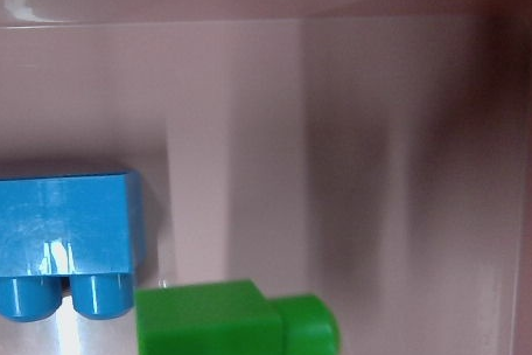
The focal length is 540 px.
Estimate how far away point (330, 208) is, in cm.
23.6
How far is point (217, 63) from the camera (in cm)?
22.9
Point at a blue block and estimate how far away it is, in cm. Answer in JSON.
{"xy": [22, 235], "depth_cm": 20.6}
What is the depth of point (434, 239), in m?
0.237
